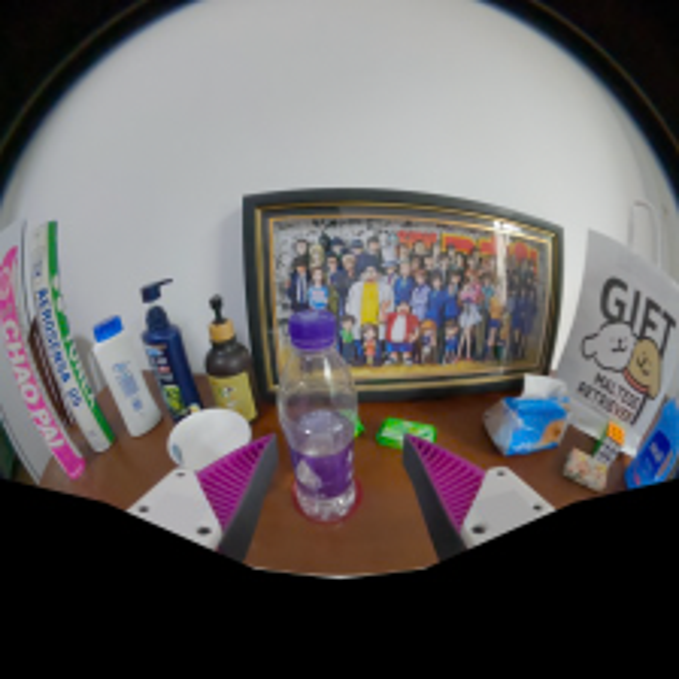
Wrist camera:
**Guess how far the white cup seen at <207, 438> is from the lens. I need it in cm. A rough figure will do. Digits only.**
27

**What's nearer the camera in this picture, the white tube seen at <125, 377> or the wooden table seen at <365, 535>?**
wooden table

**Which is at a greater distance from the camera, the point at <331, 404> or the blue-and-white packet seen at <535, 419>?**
blue-and-white packet seen at <535, 419>

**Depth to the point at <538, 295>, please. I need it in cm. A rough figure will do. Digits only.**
41

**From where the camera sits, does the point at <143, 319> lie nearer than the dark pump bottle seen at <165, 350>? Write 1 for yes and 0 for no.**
0

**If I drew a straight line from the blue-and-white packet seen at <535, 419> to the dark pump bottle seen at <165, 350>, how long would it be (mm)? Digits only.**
546

